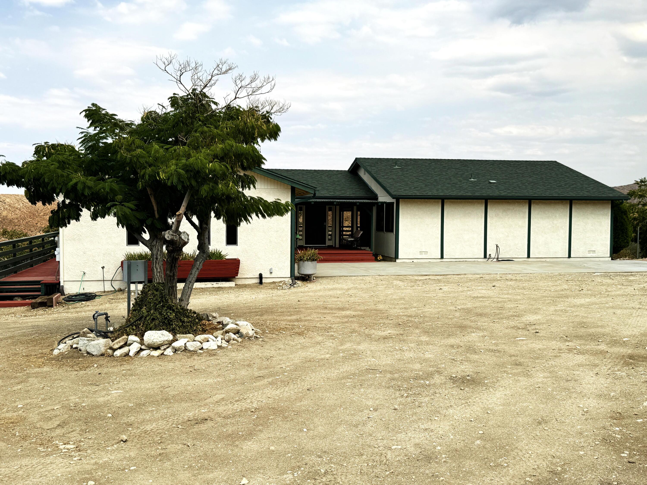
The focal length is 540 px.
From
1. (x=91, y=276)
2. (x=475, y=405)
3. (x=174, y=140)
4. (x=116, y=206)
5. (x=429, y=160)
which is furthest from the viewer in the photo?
(x=429, y=160)

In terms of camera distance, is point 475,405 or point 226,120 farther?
point 226,120

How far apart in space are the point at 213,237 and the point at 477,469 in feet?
43.4

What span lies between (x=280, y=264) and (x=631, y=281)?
10.7 m

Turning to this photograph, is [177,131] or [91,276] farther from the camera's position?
[91,276]

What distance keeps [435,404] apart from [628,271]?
16.1 metres

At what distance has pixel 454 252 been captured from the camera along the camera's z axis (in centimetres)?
2245

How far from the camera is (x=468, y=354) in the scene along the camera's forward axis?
25.1 ft

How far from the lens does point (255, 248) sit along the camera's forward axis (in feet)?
54.9

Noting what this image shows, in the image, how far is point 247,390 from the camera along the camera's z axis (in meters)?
6.22

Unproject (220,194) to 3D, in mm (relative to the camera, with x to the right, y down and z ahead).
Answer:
(-1555, -730, 8086)

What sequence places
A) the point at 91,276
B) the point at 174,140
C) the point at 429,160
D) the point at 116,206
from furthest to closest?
the point at 429,160, the point at 91,276, the point at 174,140, the point at 116,206

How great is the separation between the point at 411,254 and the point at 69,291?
12876 mm

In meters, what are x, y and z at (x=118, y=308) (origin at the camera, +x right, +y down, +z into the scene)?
(-4.71, 1.53, 12.37)

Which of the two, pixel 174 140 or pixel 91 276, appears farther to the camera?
pixel 91 276

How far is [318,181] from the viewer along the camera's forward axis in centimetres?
2542

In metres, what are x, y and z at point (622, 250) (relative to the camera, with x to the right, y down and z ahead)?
(14.44, 0.37, 25.95)

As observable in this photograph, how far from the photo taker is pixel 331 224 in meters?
25.1

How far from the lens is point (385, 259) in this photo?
2330 cm

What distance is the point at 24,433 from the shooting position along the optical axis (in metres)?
5.02

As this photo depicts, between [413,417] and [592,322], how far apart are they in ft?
20.1

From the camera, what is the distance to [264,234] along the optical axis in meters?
16.8

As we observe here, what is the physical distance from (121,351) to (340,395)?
139 inches
